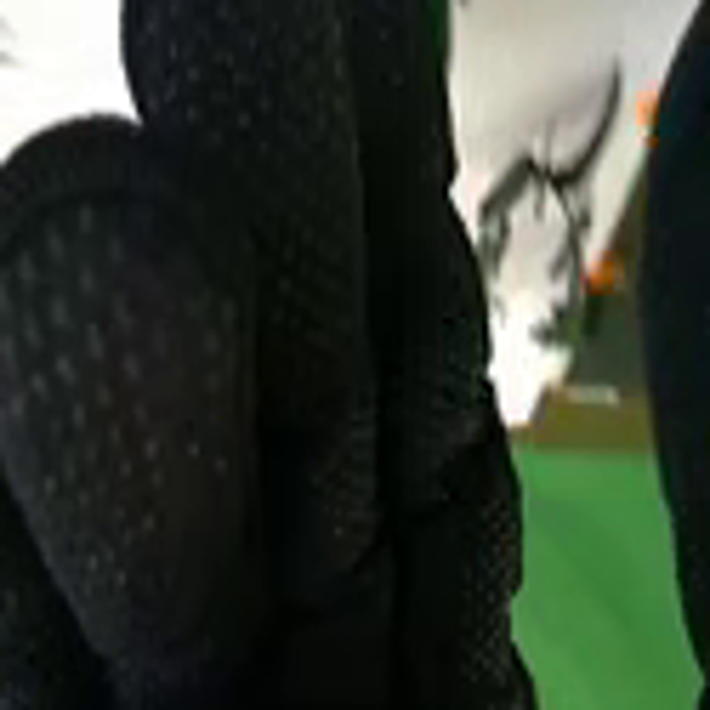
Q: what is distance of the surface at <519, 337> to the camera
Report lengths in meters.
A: Estimated at 0.312 m.
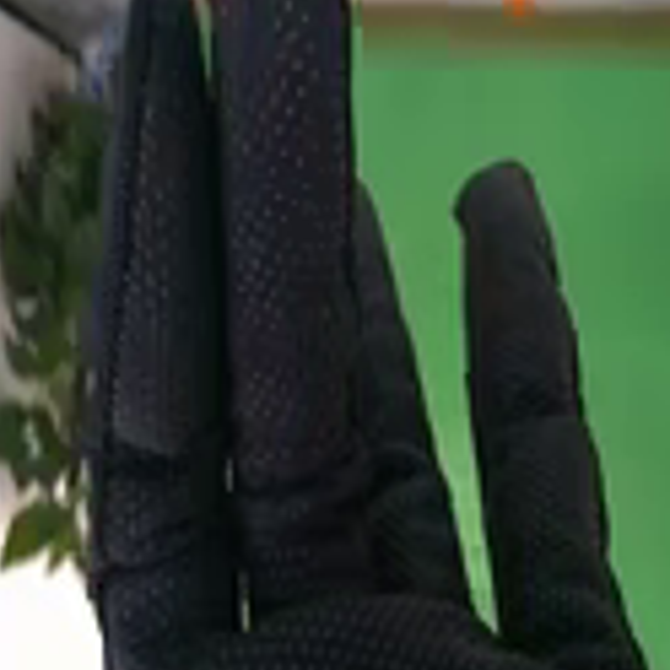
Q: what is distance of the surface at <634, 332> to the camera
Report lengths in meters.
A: Estimated at 1.044 m.
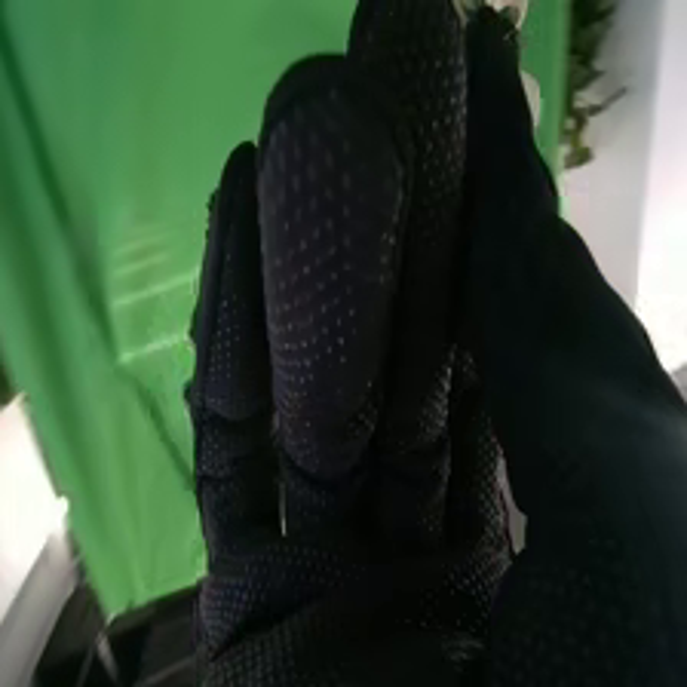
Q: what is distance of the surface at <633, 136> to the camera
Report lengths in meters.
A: Estimated at 2.356 m.
